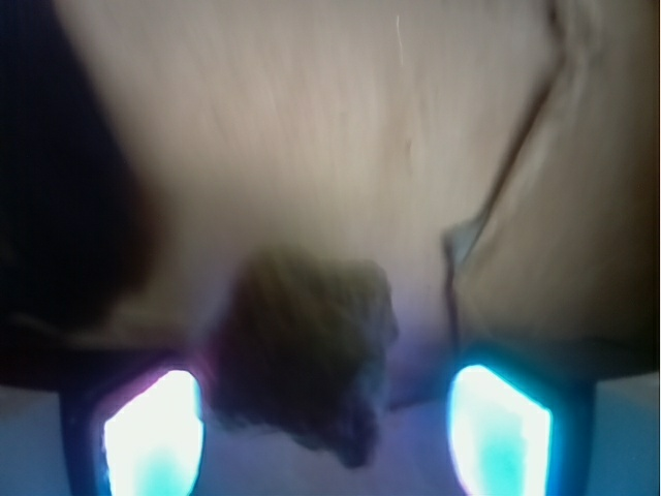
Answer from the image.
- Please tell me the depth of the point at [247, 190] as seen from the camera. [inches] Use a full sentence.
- The point at [247, 190] sits 3.3 in from the camera.
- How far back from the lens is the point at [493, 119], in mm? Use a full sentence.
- The depth of the point at [493, 119] is 80 mm.
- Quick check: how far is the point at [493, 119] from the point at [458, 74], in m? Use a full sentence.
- Measured point to point, the point at [493, 119] and the point at [458, 74] are 0.014 m apart.
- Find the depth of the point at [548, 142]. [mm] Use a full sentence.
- In this image, the depth of the point at [548, 142] is roughly 82 mm.
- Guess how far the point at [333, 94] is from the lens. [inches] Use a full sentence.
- The point at [333, 94] appears at a camera distance of 3.0 in.
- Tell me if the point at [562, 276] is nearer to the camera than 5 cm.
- nope
